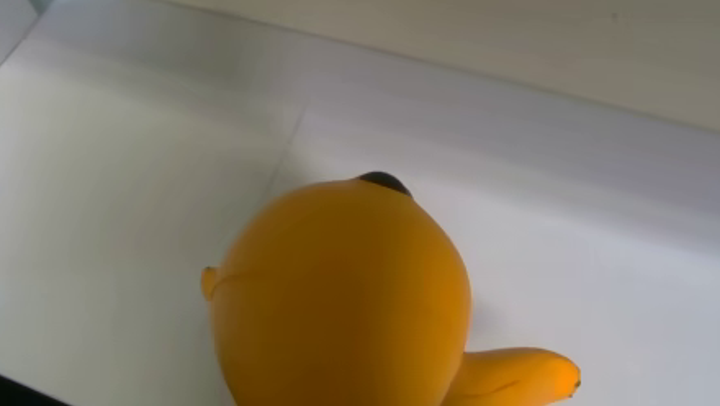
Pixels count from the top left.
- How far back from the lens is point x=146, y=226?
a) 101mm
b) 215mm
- b) 215mm
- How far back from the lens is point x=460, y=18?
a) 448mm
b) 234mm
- b) 234mm
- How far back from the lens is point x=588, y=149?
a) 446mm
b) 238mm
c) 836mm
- b) 238mm
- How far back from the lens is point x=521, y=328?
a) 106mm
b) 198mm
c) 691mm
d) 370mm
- b) 198mm
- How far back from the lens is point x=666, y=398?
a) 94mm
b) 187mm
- b) 187mm
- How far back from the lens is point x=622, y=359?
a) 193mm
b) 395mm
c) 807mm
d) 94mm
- a) 193mm
